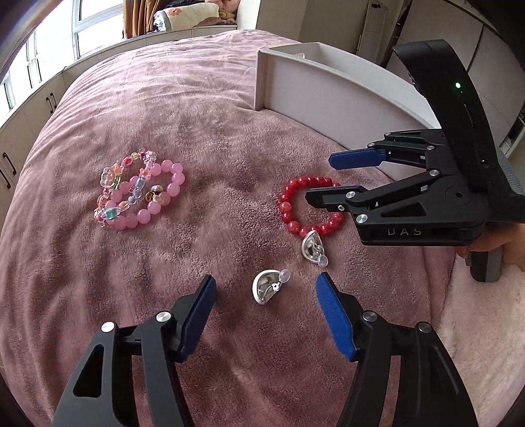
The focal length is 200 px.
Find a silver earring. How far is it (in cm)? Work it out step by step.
Pixel: (268, 282)
Edges: (259, 273), (277, 291)
Apparent size = √((277 − 259)² + (291 − 273)²) = 25 px
True size ≈ 1.7 cm
Depth = focal length × true size ÷ apparent size = 200 × 1.7 ÷ 25 = 13.6 cm
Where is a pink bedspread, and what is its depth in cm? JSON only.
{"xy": [266, 365], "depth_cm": 10.9}
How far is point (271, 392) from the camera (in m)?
0.099
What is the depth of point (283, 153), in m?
0.202
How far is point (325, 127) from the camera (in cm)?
23.4
